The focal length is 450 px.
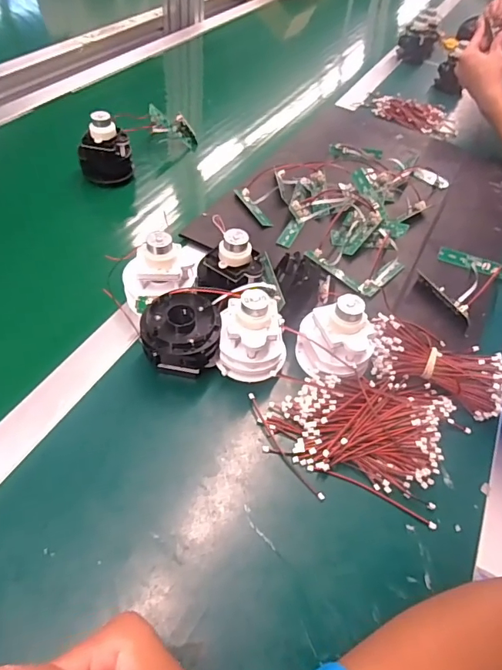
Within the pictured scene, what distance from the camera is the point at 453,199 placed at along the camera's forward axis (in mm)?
656

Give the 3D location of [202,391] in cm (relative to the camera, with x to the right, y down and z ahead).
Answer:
(-4.5, 5.3, 42.0)

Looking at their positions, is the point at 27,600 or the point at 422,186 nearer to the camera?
the point at 27,600

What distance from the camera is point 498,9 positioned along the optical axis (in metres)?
0.806

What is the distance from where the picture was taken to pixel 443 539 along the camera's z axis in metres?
0.350

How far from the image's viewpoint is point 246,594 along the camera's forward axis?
1.039ft

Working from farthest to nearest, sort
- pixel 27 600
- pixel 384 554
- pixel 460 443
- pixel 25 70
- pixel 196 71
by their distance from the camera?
pixel 196 71 > pixel 25 70 > pixel 460 443 > pixel 384 554 > pixel 27 600

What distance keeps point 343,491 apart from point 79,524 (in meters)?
0.205

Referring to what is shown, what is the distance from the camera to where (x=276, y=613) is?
1.018 ft

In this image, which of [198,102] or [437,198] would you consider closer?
[437,198]

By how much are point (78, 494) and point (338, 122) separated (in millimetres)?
705

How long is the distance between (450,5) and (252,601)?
6.686ft

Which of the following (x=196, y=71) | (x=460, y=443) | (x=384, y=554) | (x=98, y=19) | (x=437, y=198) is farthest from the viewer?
(x=98, y=19)

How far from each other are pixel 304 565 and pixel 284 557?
0.60 inches

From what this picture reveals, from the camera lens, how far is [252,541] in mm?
339

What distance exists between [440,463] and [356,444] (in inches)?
3.08

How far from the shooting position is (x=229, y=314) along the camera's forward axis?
1.311ft

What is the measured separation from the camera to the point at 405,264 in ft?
1.822

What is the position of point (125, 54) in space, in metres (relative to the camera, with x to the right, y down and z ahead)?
(-0.277, -0.617, 0.990)

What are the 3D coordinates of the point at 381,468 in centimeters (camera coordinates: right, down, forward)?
(10.8, 11.1, 37.4)

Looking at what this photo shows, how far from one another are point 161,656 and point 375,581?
17.9 centimetres

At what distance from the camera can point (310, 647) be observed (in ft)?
0.978
